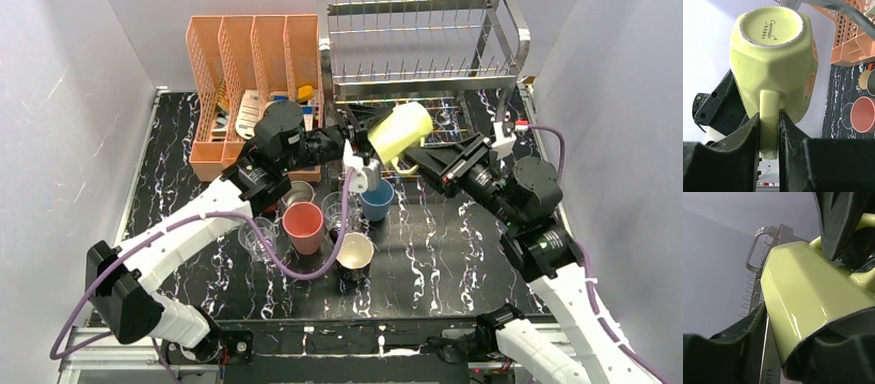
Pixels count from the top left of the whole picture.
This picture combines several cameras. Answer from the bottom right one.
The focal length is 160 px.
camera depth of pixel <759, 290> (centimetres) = 54
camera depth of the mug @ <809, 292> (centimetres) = 9
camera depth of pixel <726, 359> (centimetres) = 5
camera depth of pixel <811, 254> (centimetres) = 11
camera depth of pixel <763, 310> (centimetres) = 13
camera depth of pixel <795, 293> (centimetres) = 10
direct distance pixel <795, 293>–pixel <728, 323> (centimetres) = 57
